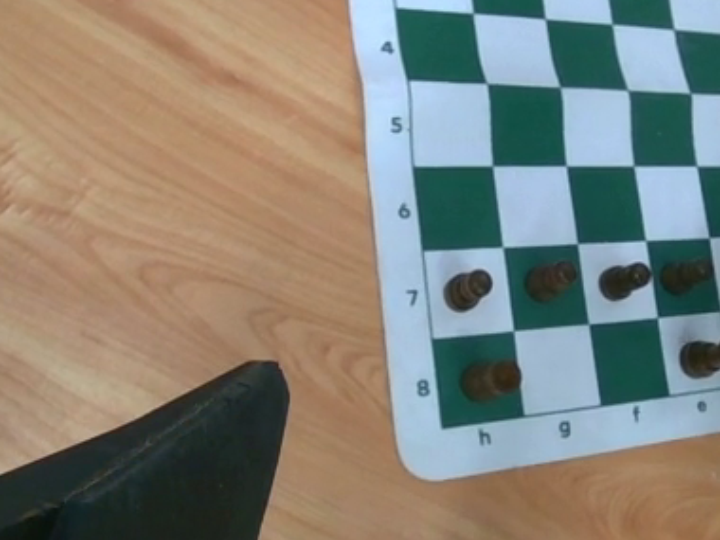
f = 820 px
Question: In terms of depth, which comes first from the camera: the surface at (165, 508) or the surface at (19, 404)?
Answer: The surface at (165, 508).

Question: What's the distance from my viewpoint to the surface at (235, 23)?
Answer: 0.349 m.

Question: Give me the depth of the surface at (453, 504).
Answer: 0.328 m.

Question: Distance from the surface at (404, 406) to the surface at (235, 23)?
Answer: 0.169 m.

Question: Depth reading at the surface at (550, 194)?
Answer: 0.363 m.

